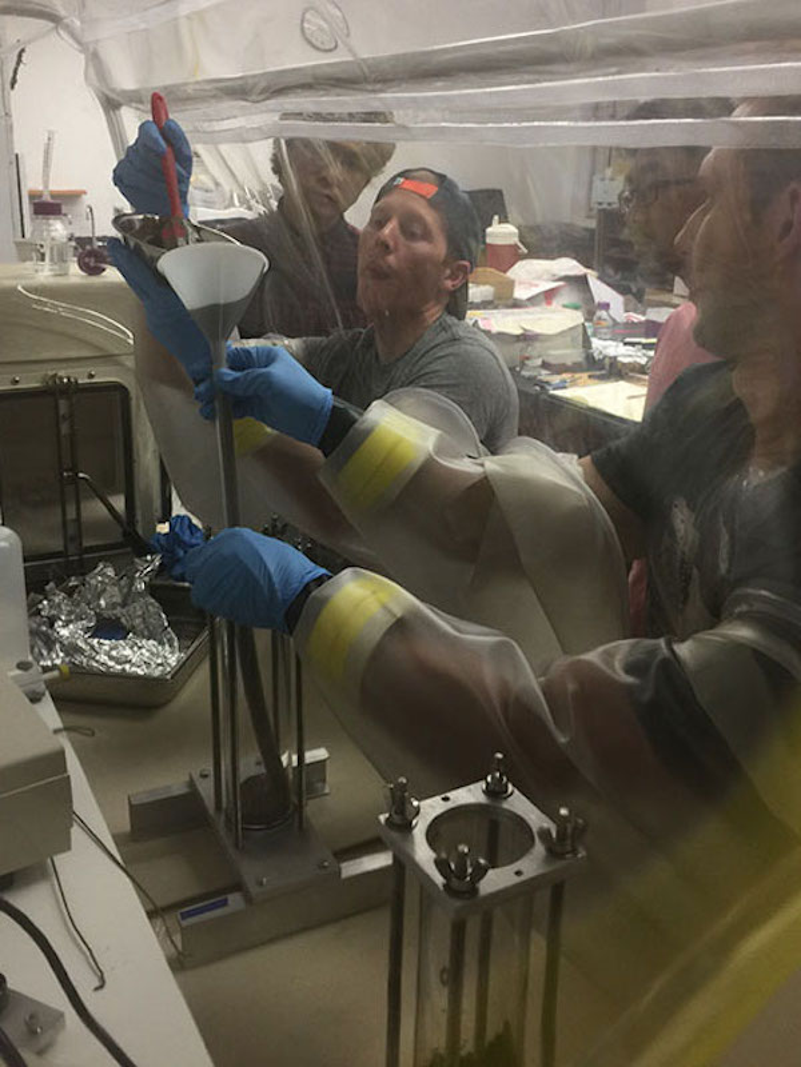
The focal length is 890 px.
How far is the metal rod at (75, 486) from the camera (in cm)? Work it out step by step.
Endpoints: (73, 382), (79, 567)
Physical size ≈ 35.9 cm
Apparent size = √((79 − 73)² + (567 − 382)²) = 185 px
Distance = focal length × physical size ÷ apparent size = 890 × 35.9 ÷ 185 = 172.7 cm
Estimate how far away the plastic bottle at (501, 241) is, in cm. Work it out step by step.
Endpoints: (497, 216), (497, 271)
Physical size ≈ 5.6 cm
Apparent size = 271 − 216 = 55 px
Distance = focal length × physical size ÷ apparent size = 890 × 5.6 ÷ 55 = 90.6 cm
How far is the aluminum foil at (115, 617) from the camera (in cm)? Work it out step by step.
Endpoints: (29, 635), (176, 635)
Physical size ≈ 26.2 cm
Apparent size = 176 − 29 = 147 px
Distance = focal length × physical size ÷ apparent size = 890 × 26.2 ÷ 147 = 158.6 cm
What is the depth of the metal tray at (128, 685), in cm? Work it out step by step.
Endpoints: (63, 703), (182, 588)
Physical size ≈ 27.2 cm
Apparent size = √((182 − 63)² + (703 − 588)²) = 165 px
Distance = focal length × physical size ÷ apparent size = 890 × 27.2 ÷ 165 = 146.7 cm
